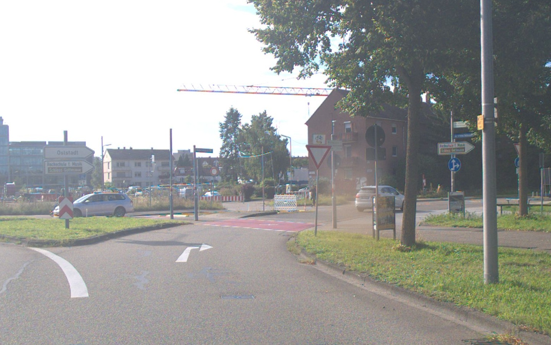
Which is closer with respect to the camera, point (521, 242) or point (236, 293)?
point (236, 293)

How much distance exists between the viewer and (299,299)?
880cm

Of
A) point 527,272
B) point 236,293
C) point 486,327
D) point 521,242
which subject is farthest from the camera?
point 521,242

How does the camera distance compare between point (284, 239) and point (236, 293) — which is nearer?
point (236, 293)

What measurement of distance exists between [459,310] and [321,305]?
1.79 metres

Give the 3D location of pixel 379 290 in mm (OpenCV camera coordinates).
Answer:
(1605, 1736, 9453)

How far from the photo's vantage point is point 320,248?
1462 cm

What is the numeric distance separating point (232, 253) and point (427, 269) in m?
5.83

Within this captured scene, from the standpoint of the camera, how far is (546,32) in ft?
33.6

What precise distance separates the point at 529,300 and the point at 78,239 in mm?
13802

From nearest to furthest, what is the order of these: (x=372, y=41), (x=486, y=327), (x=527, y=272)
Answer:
(x=486, y=327), (x=527, y=272), (x=372, y=41)

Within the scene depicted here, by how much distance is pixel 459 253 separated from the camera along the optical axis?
1299 cm

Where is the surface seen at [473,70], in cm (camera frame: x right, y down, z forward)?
(449, -219, 1394)

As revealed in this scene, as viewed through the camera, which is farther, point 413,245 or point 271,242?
point 271,242

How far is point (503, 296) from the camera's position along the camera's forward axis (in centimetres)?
775

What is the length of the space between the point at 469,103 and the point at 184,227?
1358cm

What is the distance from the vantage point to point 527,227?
64.1 ft

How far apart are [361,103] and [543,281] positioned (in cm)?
859

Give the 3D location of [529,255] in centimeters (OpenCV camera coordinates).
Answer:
(508, 157, 1227)

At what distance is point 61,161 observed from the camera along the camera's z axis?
22.1 meters

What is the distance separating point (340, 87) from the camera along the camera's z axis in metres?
17.3

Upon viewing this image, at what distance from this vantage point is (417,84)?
558 inches

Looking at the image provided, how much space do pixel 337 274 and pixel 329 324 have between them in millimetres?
4436
